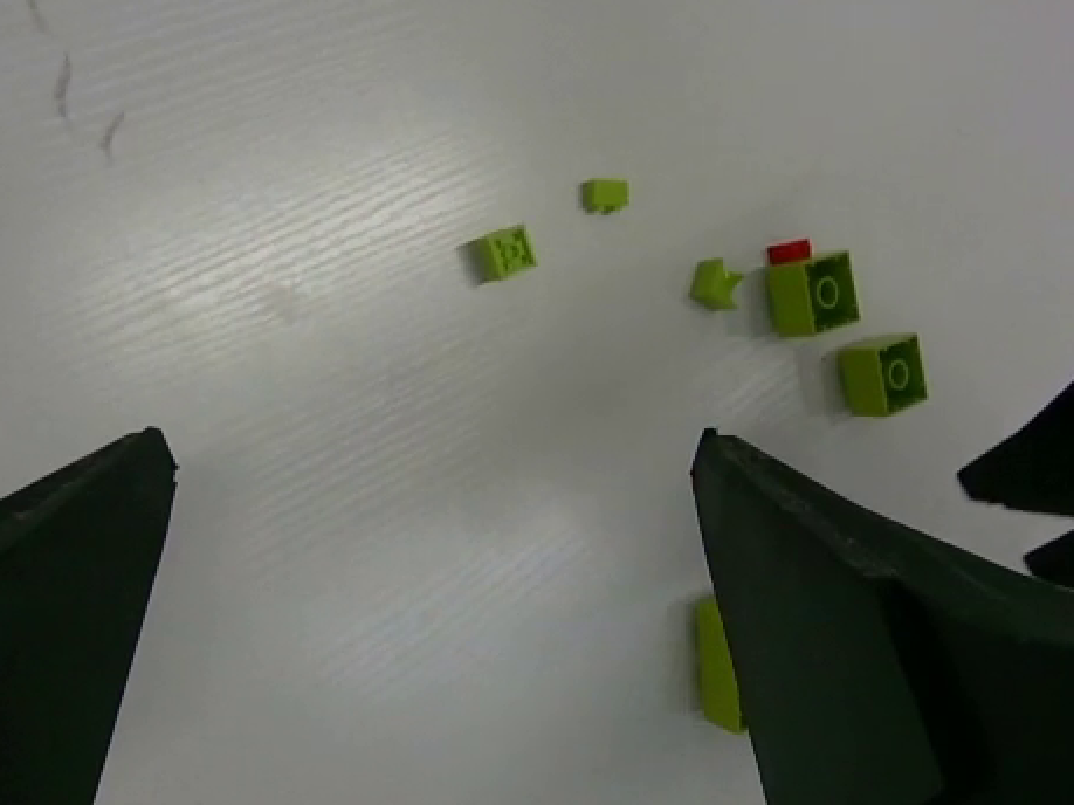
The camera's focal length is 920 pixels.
Please check if the green brick at pixel column 885, row 382's width goes beyond 50 mm.
Answer: Nope
Now determine: the green brick at pixel column 885, row 382 or the small square yellow-green lego brick at pixel column 504, row 249, which is farther from the camera?
Answer: The green brick.
Estimate depth: the tiny red plastic lego brick at pixel column 780, row 253. Measure in mm.
Answer: About 399 mm from the camera.
